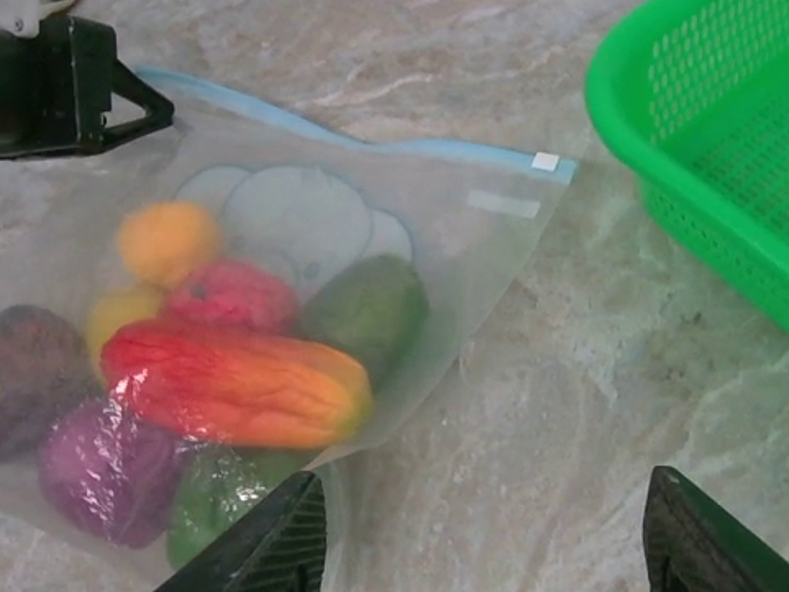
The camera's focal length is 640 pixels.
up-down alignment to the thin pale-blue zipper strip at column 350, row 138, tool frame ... 39 mm down
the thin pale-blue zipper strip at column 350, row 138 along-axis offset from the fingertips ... 366 mm
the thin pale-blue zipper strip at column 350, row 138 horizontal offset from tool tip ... 89 mm left
